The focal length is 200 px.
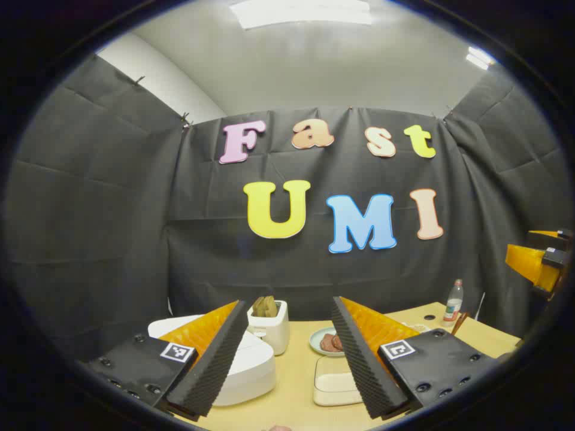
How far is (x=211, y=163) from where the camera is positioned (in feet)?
3.67

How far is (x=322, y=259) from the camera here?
2.920 ft

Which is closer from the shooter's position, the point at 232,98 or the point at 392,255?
the point at 392,255

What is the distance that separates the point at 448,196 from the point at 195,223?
1.44 meters

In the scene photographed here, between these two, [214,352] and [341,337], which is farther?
[341,337]

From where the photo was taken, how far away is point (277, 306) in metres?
0.67

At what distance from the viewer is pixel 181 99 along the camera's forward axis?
1831 mm

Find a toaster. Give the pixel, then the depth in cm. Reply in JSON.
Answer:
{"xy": [271, 327], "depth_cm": 48.8}

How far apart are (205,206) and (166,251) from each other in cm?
42.5

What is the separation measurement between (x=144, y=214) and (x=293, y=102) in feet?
9.37

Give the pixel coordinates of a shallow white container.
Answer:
[336, 385]

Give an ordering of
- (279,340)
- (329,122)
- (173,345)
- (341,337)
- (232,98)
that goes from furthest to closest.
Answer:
(232,98)
(329,122)
(279,340)
(341,337)
(173,345)

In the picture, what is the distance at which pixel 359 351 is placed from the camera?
0.07 metres

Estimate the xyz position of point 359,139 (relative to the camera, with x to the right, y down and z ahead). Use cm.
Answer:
(41.4, -49.9, 97.1)

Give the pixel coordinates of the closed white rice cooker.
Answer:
(254, 366)

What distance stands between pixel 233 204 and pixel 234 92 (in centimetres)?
273.1

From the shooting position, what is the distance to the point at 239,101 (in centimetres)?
265.0

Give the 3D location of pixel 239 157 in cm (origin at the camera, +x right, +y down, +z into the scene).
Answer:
(-29.4, -40.3, 109.5)

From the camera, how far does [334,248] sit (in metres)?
0.89

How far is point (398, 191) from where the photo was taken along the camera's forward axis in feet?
2.83
